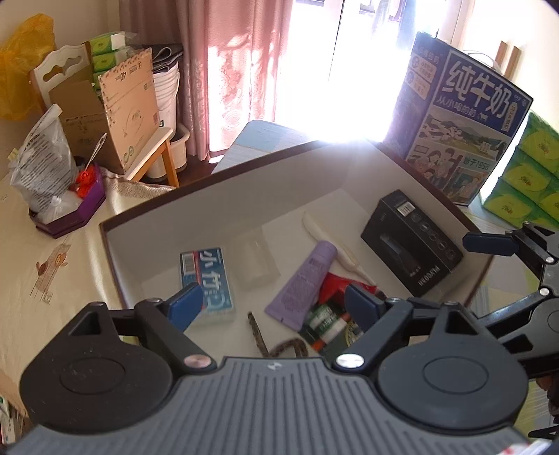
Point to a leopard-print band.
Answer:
(280, 345)

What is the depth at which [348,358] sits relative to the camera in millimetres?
61

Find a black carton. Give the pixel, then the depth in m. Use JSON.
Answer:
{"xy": [412, 242], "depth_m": 0.282}

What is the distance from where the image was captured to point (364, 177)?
0.370m

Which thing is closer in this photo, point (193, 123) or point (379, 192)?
point (379, 192)

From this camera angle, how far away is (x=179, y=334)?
0.072 metres

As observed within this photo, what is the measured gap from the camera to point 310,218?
369mm

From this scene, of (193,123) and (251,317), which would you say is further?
(193,123)

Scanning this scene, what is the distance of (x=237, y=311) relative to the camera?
278 millimetres

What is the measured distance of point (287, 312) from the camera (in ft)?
0.910

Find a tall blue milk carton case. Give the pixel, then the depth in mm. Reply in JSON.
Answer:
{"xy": [465, 116], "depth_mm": 290}

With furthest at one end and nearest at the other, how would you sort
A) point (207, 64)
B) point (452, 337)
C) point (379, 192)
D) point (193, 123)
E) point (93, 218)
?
point (193, 123), point (207, 64), point (93, 218), point (379, 192), point (452, 337)

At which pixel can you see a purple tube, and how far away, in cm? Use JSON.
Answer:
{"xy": [304, 284], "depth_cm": 28.9}

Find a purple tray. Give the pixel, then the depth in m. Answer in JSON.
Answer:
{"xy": [70, 210], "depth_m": 0.613}

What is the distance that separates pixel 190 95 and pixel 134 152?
1.875ft

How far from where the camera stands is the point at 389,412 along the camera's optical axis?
4.0 centimetres

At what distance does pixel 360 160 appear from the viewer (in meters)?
0.362

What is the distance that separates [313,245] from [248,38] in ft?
4.093

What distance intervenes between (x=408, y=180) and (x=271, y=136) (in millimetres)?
295

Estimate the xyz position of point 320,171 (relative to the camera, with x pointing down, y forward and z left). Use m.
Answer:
(-0.070, 0.350, -0.063)

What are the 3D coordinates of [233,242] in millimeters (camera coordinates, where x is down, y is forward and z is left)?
(25, 335, 52)

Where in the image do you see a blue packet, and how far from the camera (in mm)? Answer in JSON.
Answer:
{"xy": [210, 280], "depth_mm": 268}

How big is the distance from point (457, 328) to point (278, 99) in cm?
141.2
